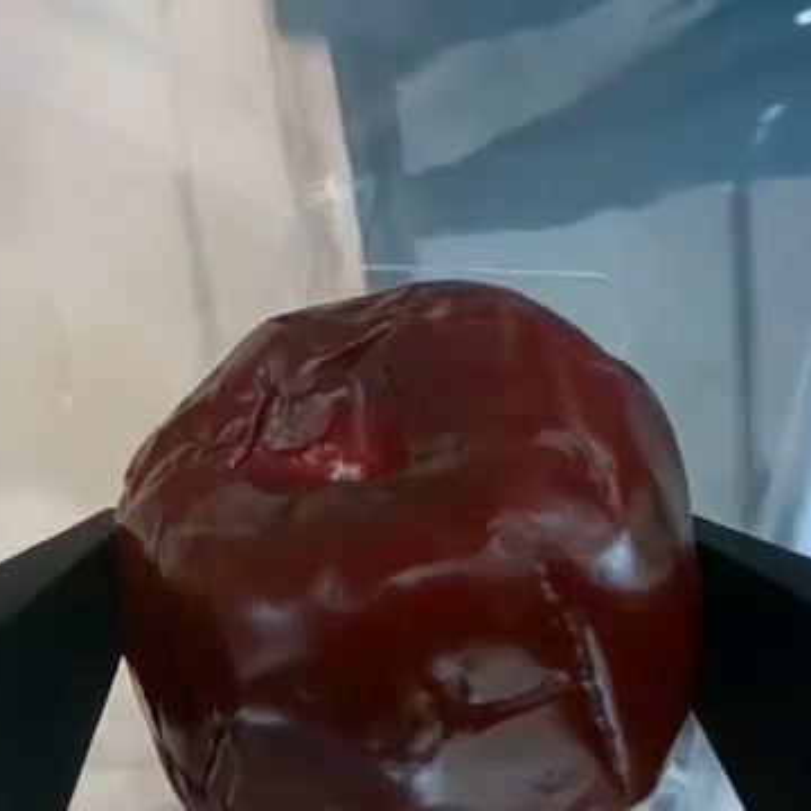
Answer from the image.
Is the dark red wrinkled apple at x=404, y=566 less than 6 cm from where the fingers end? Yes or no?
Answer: Yes.
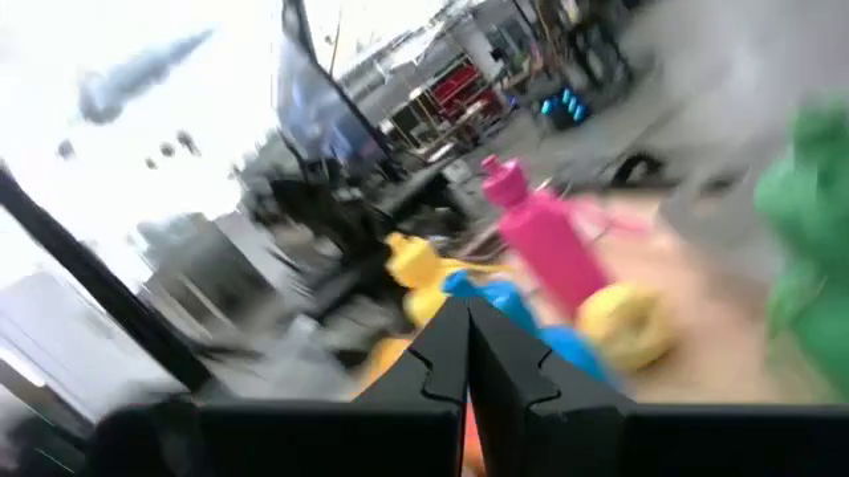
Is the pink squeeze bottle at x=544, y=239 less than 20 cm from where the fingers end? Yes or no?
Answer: No.
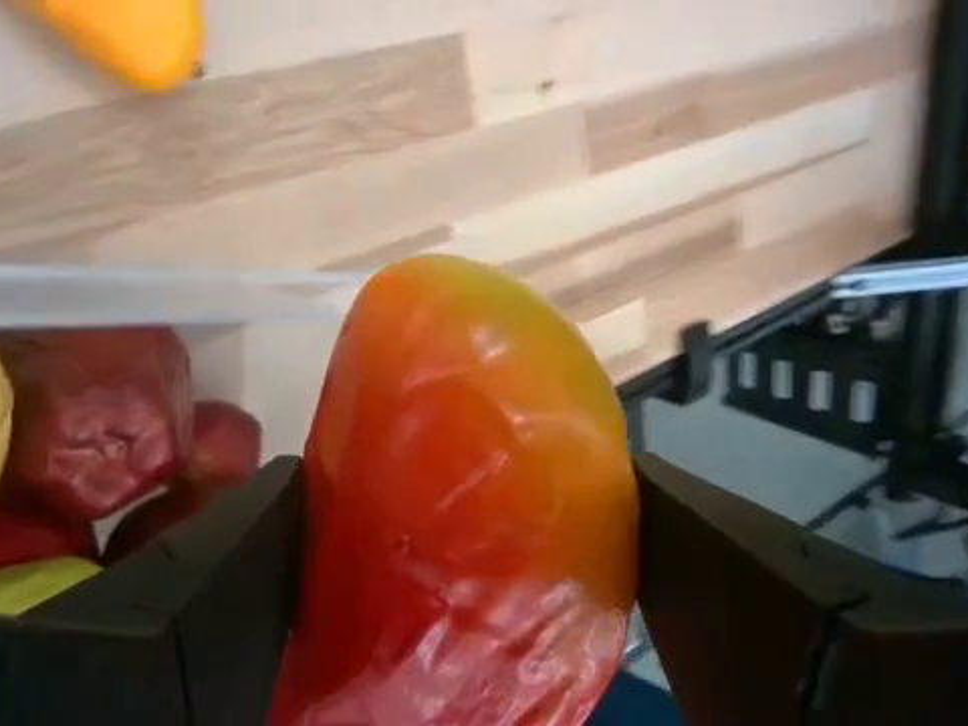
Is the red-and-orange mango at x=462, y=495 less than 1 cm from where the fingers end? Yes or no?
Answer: No.
